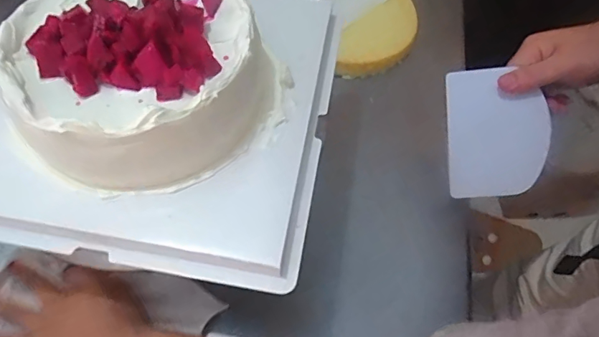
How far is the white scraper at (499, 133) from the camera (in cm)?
45.5
